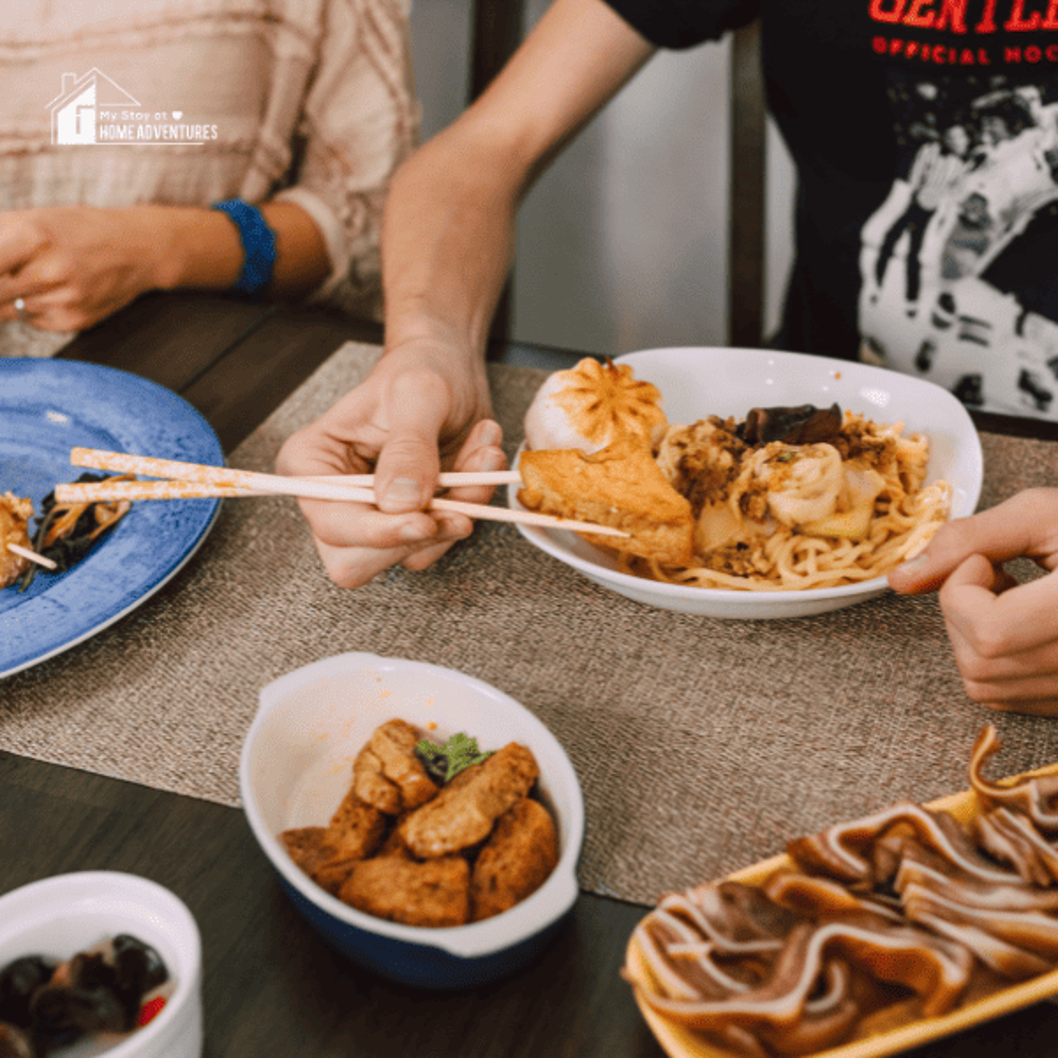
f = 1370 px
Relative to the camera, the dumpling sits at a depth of 56.6 centimeters.
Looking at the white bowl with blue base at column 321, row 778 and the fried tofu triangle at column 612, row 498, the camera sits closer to the white bowl with blue base.
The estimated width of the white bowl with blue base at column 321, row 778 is 12.2 centimeters.
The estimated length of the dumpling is 5.6 centimeters.
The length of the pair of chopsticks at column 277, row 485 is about 21.7 centimeters.
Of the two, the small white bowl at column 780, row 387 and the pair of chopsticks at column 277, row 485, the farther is the small white bowl.
